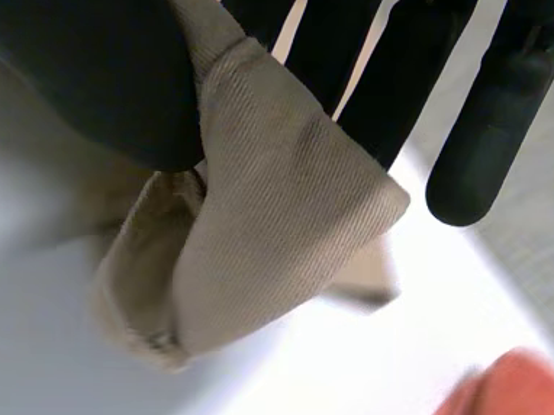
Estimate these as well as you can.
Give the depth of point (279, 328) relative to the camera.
Approximately 280 mm
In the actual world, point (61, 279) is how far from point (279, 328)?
Approximately 111 mm
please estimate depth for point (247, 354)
Approximately 254 mm
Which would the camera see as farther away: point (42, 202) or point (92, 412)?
Point (42, 202)
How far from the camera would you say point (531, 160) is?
Approximately 552 mm
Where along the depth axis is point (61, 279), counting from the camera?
Approximately 209 mm
